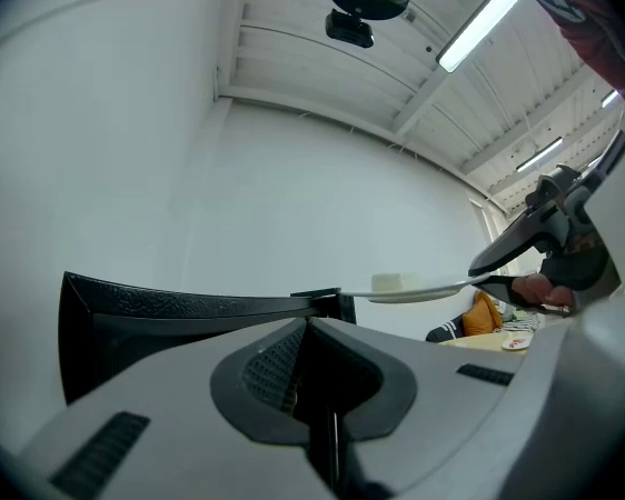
Input: What depth would a depth sensor at the camera report for pixel (222, 178)? Measure in inches. No need to be exact.
Output: 40 inches.
Input: i need the depth for pixel (333, 258)
Measure in inches. No need to be exact.
Output: 45 inches.
Input: depth from camera for pixel (356, 260)
Measure in inches. No need to be exact.
Output: 47 inches.
Input: How far does the camera sit from pixel (436, 108)? Measure in inches. No need to be exact.
Output: 50 inches.
Input: For this image, determine the depth of pixel (446, 273). Measure in inches. No need to be exact.
Output: 59 inches.
Input: When you look at this picture and think about how far things are from the camera, which would you say is nearer, pixel (388, 123) or pixel (409, 331)?
Output: Pixel (409, 331).
Input: Distance from pixel (436, 108) to pixel (388, 123)? Measure in inches. No need to be exact.
Output: 24 inches.
